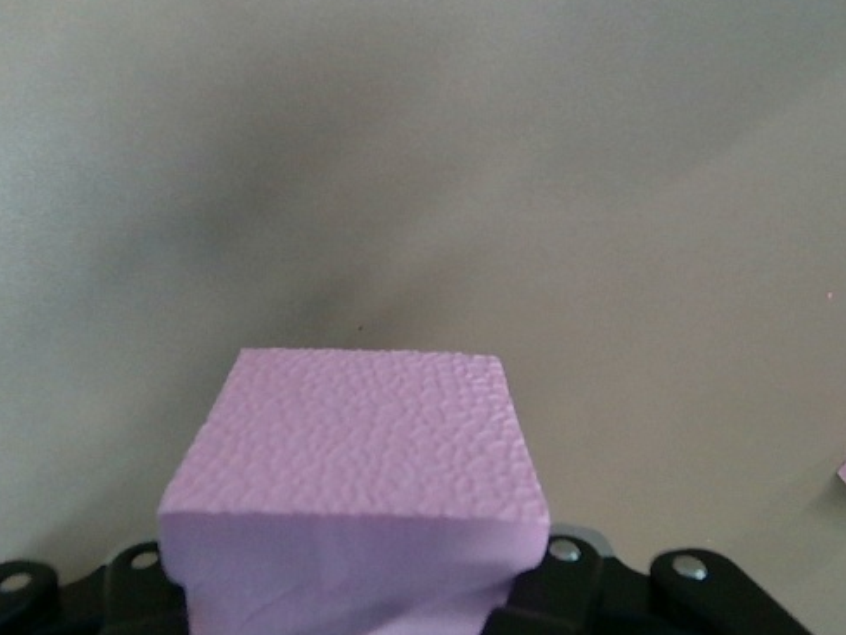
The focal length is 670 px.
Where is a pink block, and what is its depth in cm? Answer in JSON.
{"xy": [353, 506], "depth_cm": 10.2}
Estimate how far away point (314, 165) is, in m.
0.273
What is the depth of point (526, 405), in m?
0.330
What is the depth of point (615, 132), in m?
0.276
